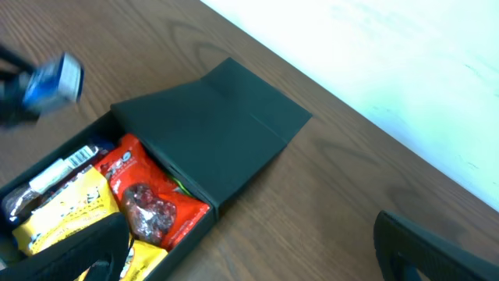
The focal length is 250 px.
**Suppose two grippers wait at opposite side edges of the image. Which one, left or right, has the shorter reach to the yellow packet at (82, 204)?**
Left.

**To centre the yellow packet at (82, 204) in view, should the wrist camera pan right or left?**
Left.

